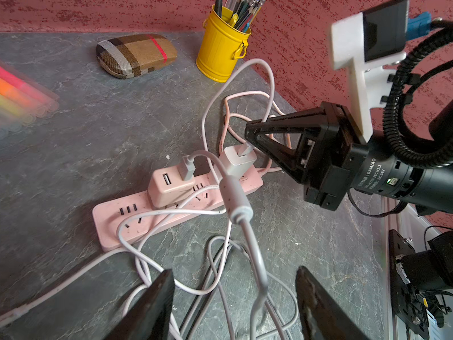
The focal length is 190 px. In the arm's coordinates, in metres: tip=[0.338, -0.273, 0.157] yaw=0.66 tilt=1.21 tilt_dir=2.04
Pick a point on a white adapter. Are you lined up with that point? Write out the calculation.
White adapter: pixel (239, 160)
Spot straight below the gripper: (234, 276)
Offset right in the picture ≈ 0.035 m
Offset up in the picture ≈ 0.133 m
Picture right, in the arm's axes = (cos(yaw), sin(yaw)) = (cos(0.66), sin(0.66)) = (0.790, 0.613)
Picture up, in the arm's axes = (-sin(yaw), cos(yaw)) = (-0.613, 0.790)
Move = offset right × picture right + offset up × picture up = 0.035 × (0.790, 0.613) + 0.133 × (-0.613, 0.790) = (-0.054, 0.127) m
Goal = tip + move = (0.338, -0.273) + (-0.054, 0.127) = (0.284, -0.146) m
Length of the move = √((-0.054)² + 0.127²) = 0.138 m
Lined up (within 0.02 m)? 0.138 ≥ 0.02, so no
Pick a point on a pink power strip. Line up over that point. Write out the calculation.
Pink power strip: pixel (141, 224)
Spot straight below the gripper: (234, 276)
Offset right in the picture ≈ -0.052 m
Offset up in the picture ≈ 0.064 m
Picture right, in the arm's axes = (cos(yaw), sin(yaw)) = (cos(0.66), sin(0.66)) = (0.790, 0.613)
Picture up, in the arm's axes = (-sin(yaw), cos(yaw)) = (-0.613, 0.790)
Move = offset right × picture right + offset up × picture up = -0.052 × (0.790, 0.613) + 0.064 × (-0.613, 0.790) = (-0.080, 0.019) m
Goal = tip + move = (0.338, -0.273) + (-0.080, 0.019) = (0.258, -0.254) m
Length of the move = √((-0.080)² + 0.019²) = 0.082 m
Already lined up (within 0.02 m)? 0.082 ≥ 0.02, so no
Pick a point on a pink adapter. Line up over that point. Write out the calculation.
Pink adapter: pixel (170, 188)
Spot straight below the gripper: (234, 276)
Offset right in the picture ≈ -0.034 m
Offset up in the picture ≈ 0.083 m
Picture right, in the arm's axes = (cos(yaw), sin(yaw)) = (cos(0.66), sin(0.66)) = (0.790, 0.613)
Picture up, in the arm's axes = (-sin(yaw), cos(yaw)) = (-0.613, 0.790)
Move = offset right × picture right + offset up × picture up = -0.034 × (0.790, 0.613) + 0.083 × (-0.613, 0.790) = (-0.078, 0.045) m
Goal = tip + move = (0.338, -0.273) + (-0.078, 0.045) = (0.260, -0.228) m
Length of the move = √((-0.078)² + 0.045²) = 0.090 m
Already lined up (within 0.02 m)? 0.090 ≥ 0.02, so no
